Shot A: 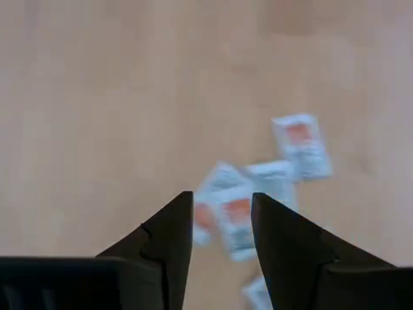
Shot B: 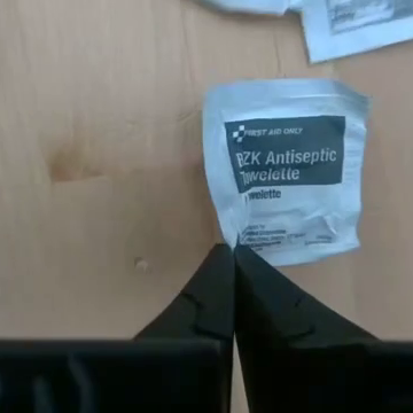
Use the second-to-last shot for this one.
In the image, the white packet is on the right.
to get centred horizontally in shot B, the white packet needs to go left.
